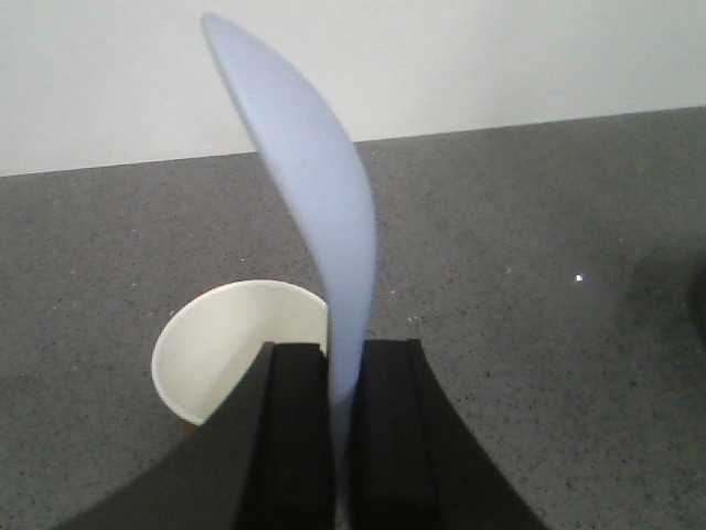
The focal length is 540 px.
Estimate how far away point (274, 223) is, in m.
0.543
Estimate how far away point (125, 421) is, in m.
0.370
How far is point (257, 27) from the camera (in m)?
0.574
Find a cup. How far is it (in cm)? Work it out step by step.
Pixel: (210, 342)
Opposite edges: (155, 386), (313, 294)
Size in the image = √((313 − 155)² + (386 − 294)²) = 183 px
True size ≈ 8.7 cm
Distance = focal length × true size / size in the image = 540 × 8.7 / 183 = 25.7 cm
